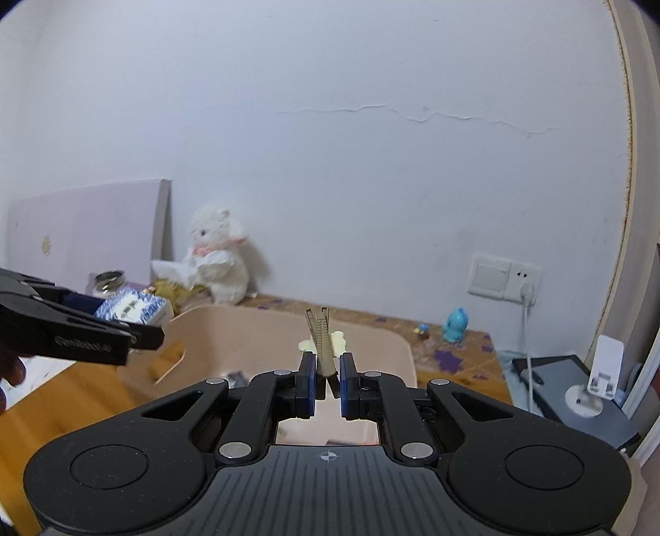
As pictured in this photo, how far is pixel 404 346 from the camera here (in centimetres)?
35.4

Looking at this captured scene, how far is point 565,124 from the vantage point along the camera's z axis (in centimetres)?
44.3

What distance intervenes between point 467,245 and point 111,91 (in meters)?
1.204

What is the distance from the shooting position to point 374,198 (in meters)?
0.628

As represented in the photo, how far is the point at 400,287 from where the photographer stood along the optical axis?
67.6cm

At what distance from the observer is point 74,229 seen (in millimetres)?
850

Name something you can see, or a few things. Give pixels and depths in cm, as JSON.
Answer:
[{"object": "clip", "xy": [322, 344], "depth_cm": 13.9}]

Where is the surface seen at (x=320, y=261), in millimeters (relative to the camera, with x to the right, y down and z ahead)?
(-14, -66, 709)

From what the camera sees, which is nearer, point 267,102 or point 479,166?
point 479,166

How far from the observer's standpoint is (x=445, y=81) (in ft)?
1.635

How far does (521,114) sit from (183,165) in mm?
832

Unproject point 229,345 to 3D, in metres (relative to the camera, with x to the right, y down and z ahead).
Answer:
(-0.144, 0.082, 0.439)

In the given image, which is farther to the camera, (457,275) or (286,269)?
(286,269)

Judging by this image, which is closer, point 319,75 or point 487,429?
point 487,429

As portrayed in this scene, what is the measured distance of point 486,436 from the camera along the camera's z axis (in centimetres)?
5.8

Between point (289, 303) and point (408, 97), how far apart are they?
543 mm

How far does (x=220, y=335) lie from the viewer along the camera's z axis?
17.12 inches

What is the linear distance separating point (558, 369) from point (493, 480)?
2.333 feet
